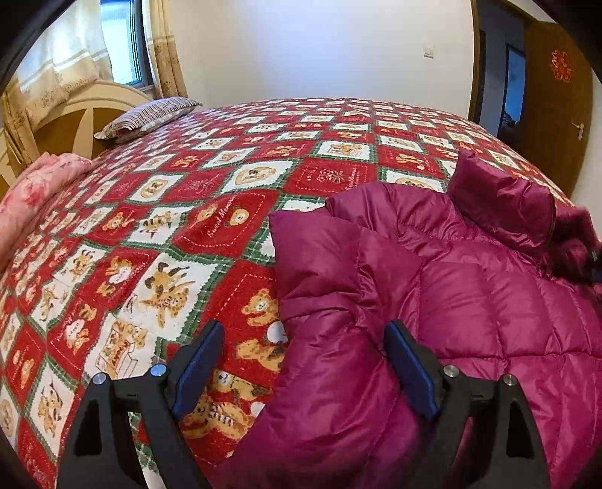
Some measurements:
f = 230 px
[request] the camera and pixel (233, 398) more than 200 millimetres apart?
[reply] nope
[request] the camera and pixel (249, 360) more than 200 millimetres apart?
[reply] nope
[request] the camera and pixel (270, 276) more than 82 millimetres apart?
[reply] yep
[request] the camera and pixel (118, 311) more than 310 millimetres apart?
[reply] nope
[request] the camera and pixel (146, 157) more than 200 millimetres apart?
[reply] yep
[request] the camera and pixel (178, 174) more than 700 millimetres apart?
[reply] nope
